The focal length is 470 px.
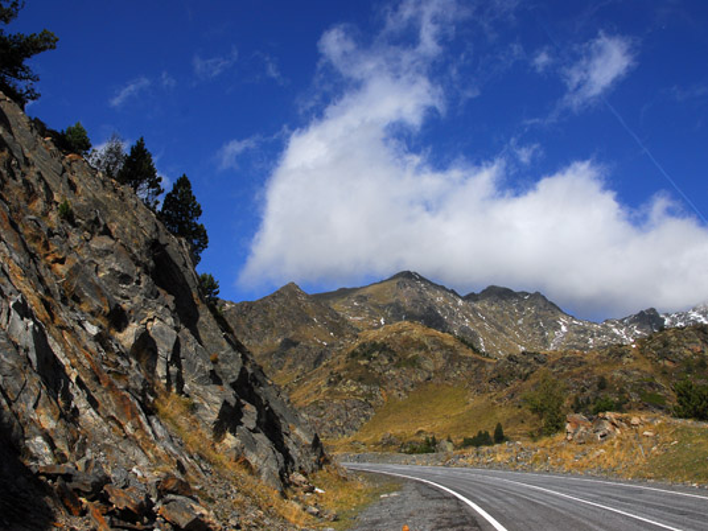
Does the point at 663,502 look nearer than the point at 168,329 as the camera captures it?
Yes

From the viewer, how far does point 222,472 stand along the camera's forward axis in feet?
48.4

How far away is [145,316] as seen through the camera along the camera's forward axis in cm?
2007

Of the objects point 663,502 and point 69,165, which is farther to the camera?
point 69,165

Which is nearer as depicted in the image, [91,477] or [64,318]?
[91,477]

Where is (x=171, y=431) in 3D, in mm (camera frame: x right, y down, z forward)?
(-5636, 5114, 14500)

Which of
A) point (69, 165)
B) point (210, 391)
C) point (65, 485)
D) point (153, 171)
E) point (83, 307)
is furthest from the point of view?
point (153, 171)

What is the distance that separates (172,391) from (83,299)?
4.72m

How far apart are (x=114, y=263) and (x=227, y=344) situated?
823 centimetres

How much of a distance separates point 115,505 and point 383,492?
20.7 m

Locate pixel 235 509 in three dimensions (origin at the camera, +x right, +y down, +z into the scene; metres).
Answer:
(-3.07, 6.34, 12.19)

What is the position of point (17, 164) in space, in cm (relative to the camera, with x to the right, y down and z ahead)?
(-1367, -411, 1925)

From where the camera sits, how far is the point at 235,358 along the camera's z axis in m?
25.8

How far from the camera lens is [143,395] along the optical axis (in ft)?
48.5

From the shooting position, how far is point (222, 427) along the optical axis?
18830 mm

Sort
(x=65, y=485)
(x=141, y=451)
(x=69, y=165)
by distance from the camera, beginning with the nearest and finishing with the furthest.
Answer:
(x=65, y=485) → (x=141, y=451) → (x=69, y=165)

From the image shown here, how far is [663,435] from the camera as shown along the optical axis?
28.7m

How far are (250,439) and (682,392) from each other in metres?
49.8

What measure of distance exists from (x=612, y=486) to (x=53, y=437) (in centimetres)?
2197

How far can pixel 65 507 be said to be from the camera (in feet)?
24.2

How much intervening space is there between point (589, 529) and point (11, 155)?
77.5 ft

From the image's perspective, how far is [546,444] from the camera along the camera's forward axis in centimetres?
3887

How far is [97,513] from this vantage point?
761 cm
